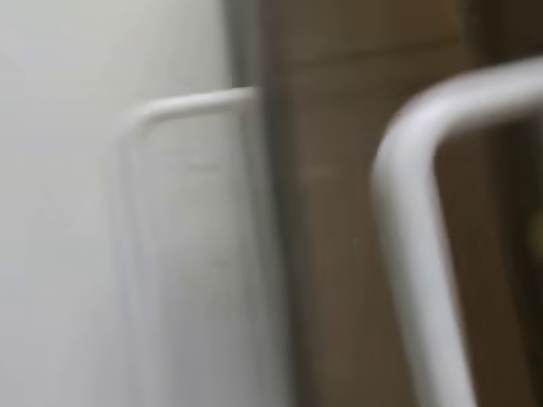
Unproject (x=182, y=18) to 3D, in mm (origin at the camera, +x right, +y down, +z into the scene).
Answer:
(-28, -58, 251)

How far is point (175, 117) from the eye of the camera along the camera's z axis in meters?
0.250

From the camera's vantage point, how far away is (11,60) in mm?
250

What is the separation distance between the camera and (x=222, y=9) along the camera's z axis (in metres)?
0.251

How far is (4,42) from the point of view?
0.249 m

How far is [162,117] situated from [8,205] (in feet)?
0.187

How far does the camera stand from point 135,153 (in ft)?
0.831

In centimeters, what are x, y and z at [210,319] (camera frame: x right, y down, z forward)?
(-2.0, 3.8, 25.9)

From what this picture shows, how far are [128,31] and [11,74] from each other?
0.039 meters

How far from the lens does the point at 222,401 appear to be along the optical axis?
0.262 metres

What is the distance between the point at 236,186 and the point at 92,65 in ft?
0.193

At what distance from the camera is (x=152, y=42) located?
0.251 meters

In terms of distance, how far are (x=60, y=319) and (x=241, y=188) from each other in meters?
0.073

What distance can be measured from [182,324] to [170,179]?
48 mm

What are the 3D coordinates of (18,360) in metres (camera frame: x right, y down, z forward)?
(-0.082, 0.051, 0.257)

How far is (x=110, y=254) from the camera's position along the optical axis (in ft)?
0.839

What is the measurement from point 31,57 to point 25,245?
0.059m

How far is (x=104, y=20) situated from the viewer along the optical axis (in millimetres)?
250
